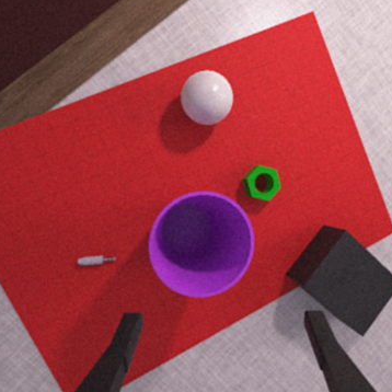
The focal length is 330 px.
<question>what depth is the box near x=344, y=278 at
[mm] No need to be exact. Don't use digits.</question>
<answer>three hundred seventy-two millimetres</answer>
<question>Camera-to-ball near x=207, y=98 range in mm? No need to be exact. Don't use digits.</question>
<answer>three hundred thirty-seven millimetres</answer>
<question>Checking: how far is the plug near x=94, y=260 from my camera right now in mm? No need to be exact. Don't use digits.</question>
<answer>three hundred seventy-two millimetres</answer>
